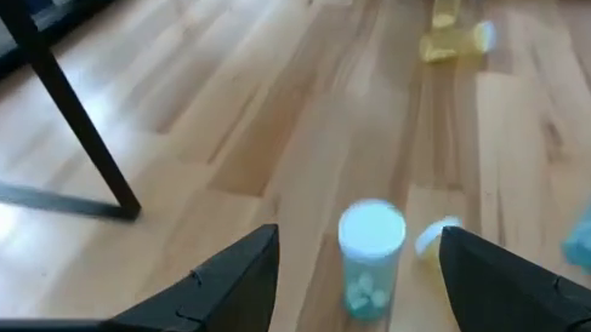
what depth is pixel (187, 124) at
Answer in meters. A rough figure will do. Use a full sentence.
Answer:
Seen from the camera, pixel (187, 124) lies at a depth of 0.30m.
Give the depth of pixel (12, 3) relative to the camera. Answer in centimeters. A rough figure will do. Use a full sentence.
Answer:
Pixel (12, 3) lies at roughly 15cm from the camera.
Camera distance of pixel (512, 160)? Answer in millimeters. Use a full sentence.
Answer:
The estimated depth of pixel (512, 160) from the camera is 245mm.
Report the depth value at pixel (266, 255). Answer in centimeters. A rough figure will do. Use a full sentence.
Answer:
Measured from the camera, pixel (266, 255) is 9cm away.
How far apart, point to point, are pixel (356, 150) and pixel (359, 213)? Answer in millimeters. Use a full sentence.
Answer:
From pixel (356, 150) to pixel (359, 213) it is 117mm.
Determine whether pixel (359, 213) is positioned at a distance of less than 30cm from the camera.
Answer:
Yes
